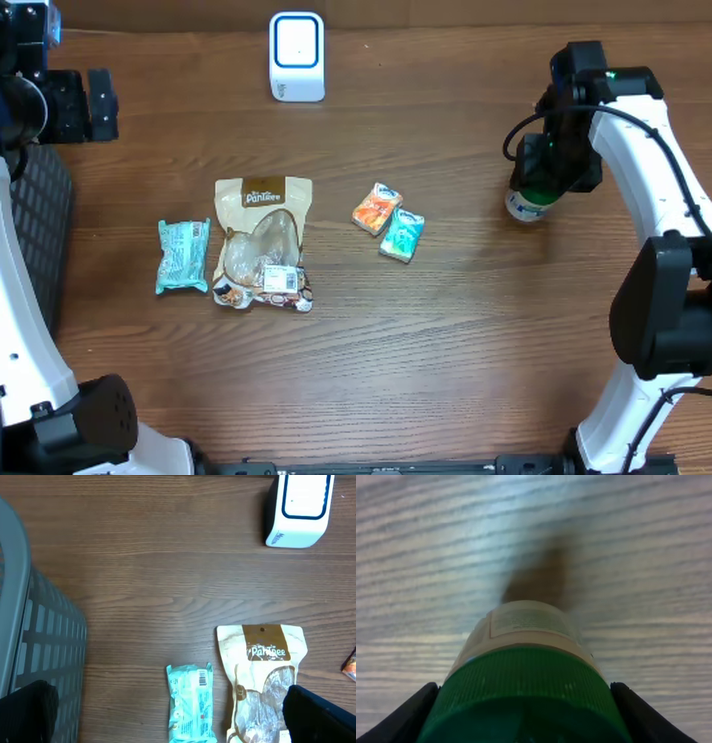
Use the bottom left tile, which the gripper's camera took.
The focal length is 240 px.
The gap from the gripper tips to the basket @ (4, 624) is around 10 cm.
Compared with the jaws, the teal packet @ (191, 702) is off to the right.
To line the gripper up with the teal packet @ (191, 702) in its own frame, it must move 23 cm down.
